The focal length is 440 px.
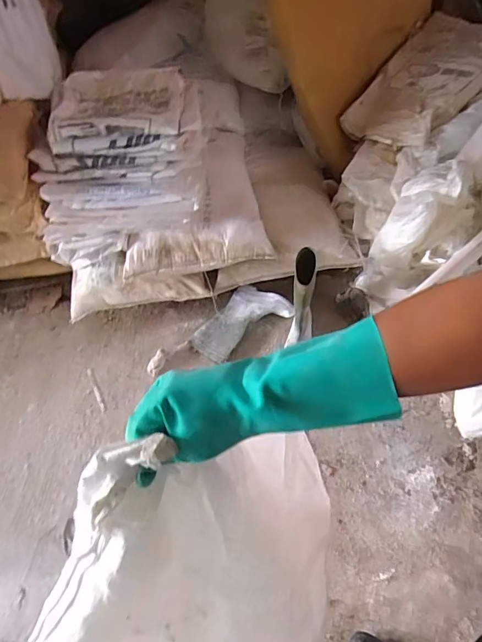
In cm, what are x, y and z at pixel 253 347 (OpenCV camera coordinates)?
(4.8, 9.8, 163.1)

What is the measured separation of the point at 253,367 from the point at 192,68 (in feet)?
7.03

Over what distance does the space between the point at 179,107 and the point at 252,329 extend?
820 millimetres

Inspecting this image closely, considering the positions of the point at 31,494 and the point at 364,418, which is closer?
the point at 364,418

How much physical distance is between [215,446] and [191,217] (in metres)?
1.27

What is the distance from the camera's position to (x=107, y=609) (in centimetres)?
45.0

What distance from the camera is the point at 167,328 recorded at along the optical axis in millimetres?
1720

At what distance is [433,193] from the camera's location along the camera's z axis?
144.6 centimetres

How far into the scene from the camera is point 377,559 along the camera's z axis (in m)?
1.19

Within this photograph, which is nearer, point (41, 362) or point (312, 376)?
point (312, 376)

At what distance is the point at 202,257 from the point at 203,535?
4.025ft

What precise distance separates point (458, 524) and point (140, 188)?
1.42 meters

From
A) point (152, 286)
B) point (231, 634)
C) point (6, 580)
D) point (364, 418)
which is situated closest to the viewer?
point (364, 418)

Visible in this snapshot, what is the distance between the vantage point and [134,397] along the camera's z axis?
1.57 m

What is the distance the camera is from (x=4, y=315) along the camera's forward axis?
6.199ft

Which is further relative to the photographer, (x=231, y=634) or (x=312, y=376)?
(x=231, y=634)

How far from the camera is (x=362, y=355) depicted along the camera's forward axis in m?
0.35

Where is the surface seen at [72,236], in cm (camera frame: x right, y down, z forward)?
(-59.6, -29.8, 153.8)

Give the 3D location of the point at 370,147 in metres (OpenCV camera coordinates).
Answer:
(0.506, -0.684, 1.710)

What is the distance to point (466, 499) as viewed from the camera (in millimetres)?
1247

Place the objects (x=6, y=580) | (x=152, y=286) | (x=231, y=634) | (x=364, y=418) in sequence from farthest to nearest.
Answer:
(x=152, y=286)
(x=6, y=580)
(x=231, y=634)
(x=364, y=418)

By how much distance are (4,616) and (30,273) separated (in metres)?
1.29

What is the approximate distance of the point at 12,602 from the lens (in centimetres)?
118.2
